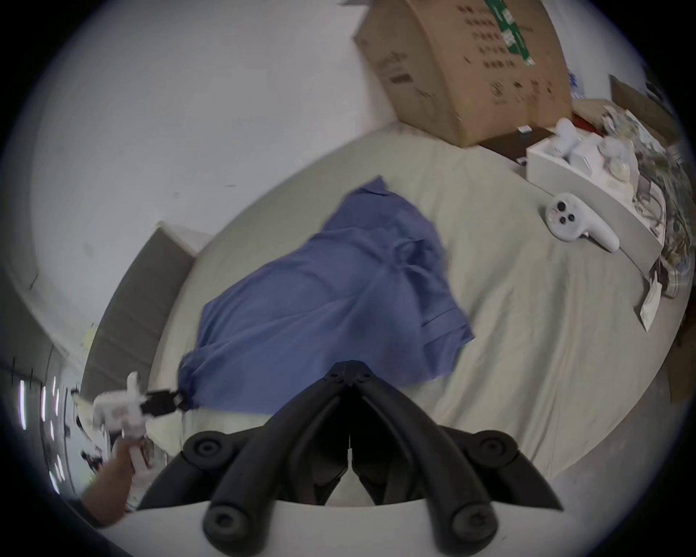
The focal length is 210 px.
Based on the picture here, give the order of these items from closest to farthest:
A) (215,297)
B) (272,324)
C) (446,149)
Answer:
(272,324), (446,149), (215,297)

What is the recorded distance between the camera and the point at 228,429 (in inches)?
10.02

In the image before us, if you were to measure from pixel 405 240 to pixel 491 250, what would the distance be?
0.399 ft

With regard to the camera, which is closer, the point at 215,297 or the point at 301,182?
the point at 215,297

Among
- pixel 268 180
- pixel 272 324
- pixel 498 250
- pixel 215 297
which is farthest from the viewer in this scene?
pixel 268 180

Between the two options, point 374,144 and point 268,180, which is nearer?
point 374,144

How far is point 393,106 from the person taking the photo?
745mm

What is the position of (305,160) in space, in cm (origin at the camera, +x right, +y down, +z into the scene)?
(-22.1, -61.0, 93.1)

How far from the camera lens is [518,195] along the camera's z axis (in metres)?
0.25

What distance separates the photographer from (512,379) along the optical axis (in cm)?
14.4

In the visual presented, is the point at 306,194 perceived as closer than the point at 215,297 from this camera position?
No

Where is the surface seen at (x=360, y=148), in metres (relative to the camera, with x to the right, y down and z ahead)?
(0.048, -0.507, 0.695)

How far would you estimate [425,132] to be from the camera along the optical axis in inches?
21.28

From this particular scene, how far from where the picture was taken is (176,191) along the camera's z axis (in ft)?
2.91

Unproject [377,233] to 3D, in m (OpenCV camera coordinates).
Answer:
(0.048, -0.073, 0.324)

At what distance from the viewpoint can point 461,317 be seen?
0.20 meters

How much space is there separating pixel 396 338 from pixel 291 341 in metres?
0.16

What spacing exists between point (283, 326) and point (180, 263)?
1253 mm

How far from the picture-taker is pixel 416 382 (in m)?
0.19

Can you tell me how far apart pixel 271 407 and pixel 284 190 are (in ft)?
2.74

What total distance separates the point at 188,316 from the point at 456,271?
2.714ft

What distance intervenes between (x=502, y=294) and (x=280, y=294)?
1.132 ft

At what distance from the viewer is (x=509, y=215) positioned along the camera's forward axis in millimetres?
240
